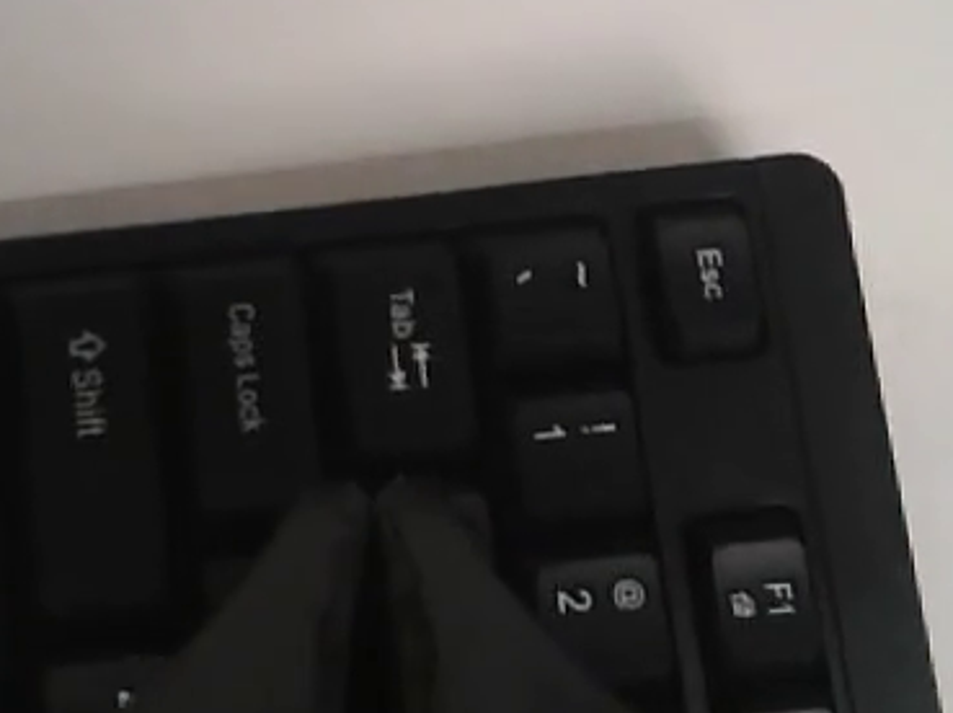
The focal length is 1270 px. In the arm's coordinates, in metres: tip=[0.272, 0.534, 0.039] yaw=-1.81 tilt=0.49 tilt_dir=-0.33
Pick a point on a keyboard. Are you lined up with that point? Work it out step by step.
Keyboard: at (14, 458)
Spot straight below the gripper: (341, 589)
Error right in the picture ~ -0.040 m
Error up in the picture ~ 0.016 m
Picture right, in the arm's axes = (cos(yaw), sin(yaw)) = (cos(-1.81), sin(-1.81)) = (-0.237, -0.972)
Picture up, in the arm's axes = (-sin(yaw), cos(yaw)) = (0.972, -0.237)
Move = error right * picture right + error up * picture up = -0.040 * (-0.237, -0.972) + 0.016 * (0.972, -0.237) = (0.025, 0.035) m
Goal = tip + move = (0.272, 0.534) + (0.025, 0.035) = (0.297, 0.569) m
Length of the move = sqrt(0.025**2 + 0.035**2) = 0.043 m
Lined up (within 0.02 m)? 0.043 >= 0.02, so no
